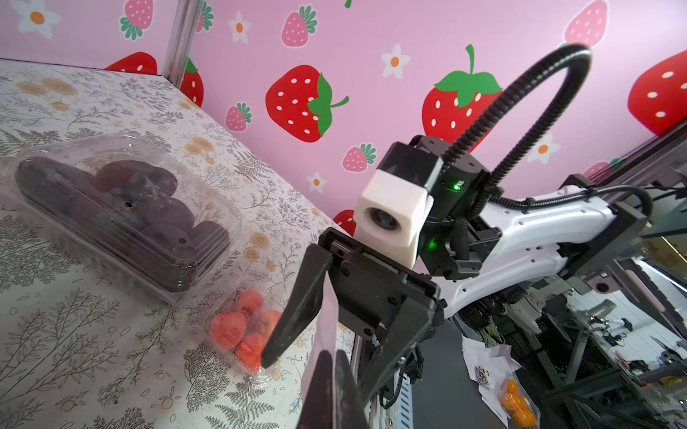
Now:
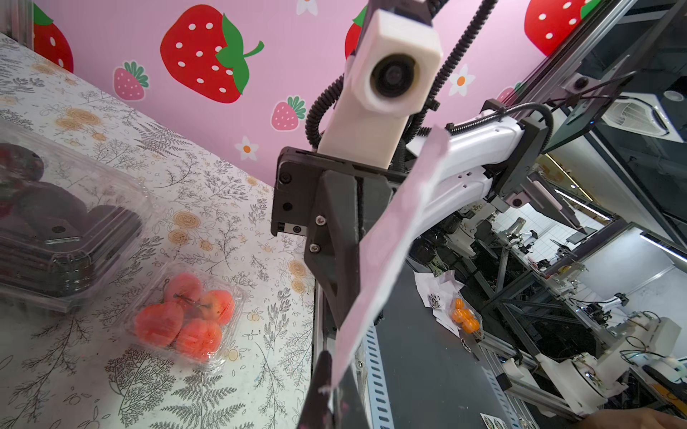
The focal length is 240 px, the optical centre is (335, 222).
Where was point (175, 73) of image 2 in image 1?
[273, 114]
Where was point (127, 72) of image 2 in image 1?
[237, 109]
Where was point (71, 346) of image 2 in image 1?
[165, 330]
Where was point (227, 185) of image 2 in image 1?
[295, 212]
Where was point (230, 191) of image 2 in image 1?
[297, 219]
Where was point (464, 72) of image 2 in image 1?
[548, 140]
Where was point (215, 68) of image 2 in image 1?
[304, 113]
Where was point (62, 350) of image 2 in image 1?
[160, 332]
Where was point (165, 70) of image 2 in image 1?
[265, 112]
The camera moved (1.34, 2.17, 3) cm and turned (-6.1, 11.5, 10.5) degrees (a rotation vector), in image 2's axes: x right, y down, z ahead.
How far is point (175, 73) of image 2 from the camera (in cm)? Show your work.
Same point in image 1: (273, 114)
Lens distortion: small, but non-square pixels can throw off triangulation
Depth ≈ 53.2 cm
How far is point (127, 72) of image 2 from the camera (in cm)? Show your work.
Same point in image 1: (237, 109)
Lens distortion: small, but non-square pixels can throw off triangulation
Depth ≈ 53.0 cm
